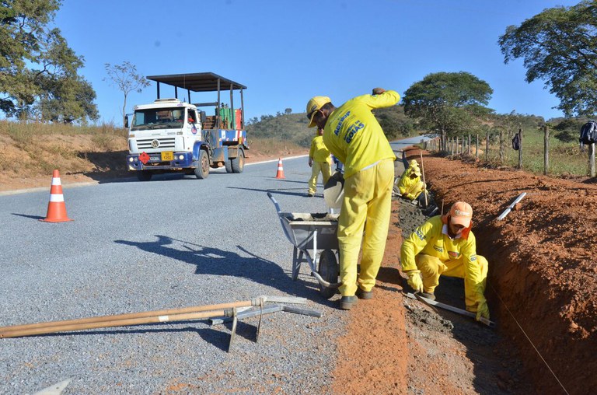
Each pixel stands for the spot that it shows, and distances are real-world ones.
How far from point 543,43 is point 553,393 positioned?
67.1 feet

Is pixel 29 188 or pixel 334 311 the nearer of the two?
pixel 334 311

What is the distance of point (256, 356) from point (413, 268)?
6.60 ft

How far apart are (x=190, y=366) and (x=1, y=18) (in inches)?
948

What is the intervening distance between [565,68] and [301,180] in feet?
39.7

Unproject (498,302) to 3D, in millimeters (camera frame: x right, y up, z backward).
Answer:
(2052, -1080, -5031)

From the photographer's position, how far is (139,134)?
15.5 m

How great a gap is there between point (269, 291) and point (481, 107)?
3349cm

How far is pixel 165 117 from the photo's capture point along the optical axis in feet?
51.4

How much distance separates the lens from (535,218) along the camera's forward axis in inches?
248

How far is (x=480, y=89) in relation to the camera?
35.4 meters

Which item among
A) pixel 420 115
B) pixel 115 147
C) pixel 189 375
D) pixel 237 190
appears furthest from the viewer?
pixel 420 115

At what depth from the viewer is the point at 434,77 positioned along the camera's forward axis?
122 ft

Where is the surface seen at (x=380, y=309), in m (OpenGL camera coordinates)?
(0.71, -0.97, -4.23)

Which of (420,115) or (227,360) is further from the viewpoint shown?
(420,115)

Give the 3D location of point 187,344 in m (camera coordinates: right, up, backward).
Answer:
(-0.76, -1.02, -3.39)

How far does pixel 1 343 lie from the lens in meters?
3.38

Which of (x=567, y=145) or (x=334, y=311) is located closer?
(x=334, y=311)

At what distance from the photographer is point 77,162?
19.2 metres

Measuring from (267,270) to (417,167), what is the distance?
6022 millimetres

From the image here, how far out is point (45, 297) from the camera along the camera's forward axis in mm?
4359

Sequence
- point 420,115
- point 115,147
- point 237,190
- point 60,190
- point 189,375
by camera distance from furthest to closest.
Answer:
point 420,115 > point 115,147 > point 237,190 > point 60,190 > point 189,375

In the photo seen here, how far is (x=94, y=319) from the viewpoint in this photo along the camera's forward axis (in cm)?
335
